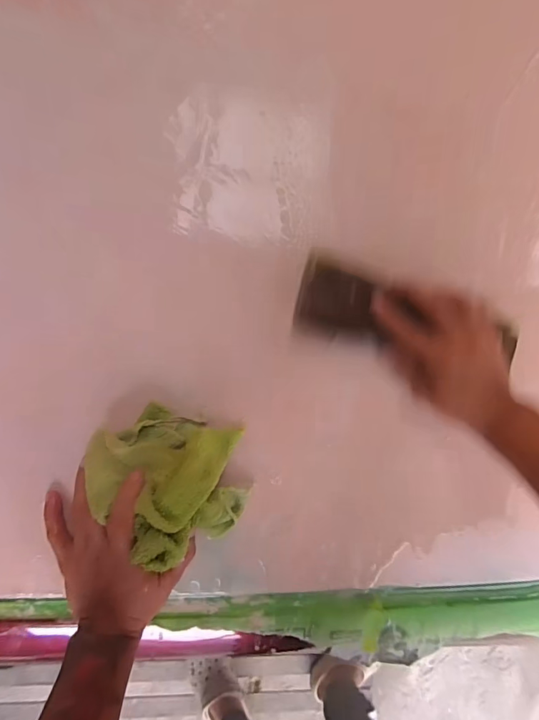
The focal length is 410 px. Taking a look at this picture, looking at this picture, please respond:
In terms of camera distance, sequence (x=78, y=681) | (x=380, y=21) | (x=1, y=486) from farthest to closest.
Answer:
(x=380, y=21) > (x=1, y=486) > (x=78, y=681)

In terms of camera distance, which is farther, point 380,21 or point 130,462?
point 380,21

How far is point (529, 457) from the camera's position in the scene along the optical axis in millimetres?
349

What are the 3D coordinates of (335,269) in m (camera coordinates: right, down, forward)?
(0.063, -0.086, 0.392)

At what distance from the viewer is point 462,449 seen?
43.6cm

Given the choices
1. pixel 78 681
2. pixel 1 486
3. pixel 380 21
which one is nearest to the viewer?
pixel 78 681

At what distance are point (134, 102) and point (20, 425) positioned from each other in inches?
12.60

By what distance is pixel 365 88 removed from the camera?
422mm

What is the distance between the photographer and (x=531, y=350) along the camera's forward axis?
0.44m

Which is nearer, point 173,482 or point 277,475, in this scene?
point 173,482

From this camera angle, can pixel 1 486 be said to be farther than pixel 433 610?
No

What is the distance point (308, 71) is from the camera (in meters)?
0.41

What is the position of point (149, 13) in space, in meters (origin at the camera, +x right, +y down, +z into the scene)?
(-0.115, -0.330, 0.392)

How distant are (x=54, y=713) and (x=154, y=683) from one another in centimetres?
95.0

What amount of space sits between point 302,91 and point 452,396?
32.9cm

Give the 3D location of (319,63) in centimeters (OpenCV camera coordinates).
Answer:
(5.0, -29.6, 41.2)

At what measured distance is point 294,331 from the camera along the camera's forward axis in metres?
0.41

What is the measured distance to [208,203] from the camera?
400 mm

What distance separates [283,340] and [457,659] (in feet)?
7.72

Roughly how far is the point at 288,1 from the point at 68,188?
0.29 metres

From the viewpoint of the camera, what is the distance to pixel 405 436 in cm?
43.2

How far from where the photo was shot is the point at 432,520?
44.2cm

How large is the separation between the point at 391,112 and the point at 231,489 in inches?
16.21
